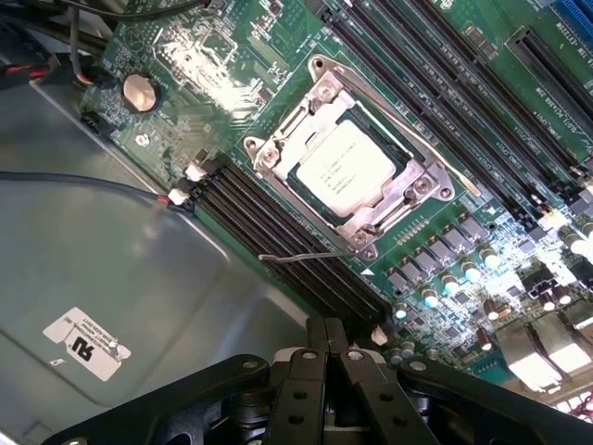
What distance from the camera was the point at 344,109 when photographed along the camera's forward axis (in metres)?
0.183

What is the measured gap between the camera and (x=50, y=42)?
22.7 cm

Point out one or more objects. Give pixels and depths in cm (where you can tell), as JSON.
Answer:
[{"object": "chip", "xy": [346, 169], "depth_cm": 19.6}, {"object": "green board", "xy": [184, 56], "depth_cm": 19.8}, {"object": "thin wire lever", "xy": [306, 255]}]

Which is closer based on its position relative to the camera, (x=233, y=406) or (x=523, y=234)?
(x=233, y=406)

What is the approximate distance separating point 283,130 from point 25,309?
0.462 ft

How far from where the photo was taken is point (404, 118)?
18.6 cm

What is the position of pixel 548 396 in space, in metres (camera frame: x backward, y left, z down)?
(-0.199, -0.139, 0.093)

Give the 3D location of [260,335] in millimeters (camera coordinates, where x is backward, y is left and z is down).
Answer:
(-217, 21, 64)

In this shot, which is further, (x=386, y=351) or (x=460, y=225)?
(x=386, y=351)

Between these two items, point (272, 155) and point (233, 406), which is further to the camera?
point (272, 155)

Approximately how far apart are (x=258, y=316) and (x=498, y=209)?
15.0cm

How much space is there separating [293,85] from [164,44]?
0.246 ft

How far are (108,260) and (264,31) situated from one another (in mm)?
138

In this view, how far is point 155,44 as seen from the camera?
19.9 cm

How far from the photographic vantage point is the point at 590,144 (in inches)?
6.80

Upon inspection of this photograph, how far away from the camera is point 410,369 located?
101 millimetres

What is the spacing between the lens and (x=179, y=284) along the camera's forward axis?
19.8 cm

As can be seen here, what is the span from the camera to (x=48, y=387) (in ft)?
0.415
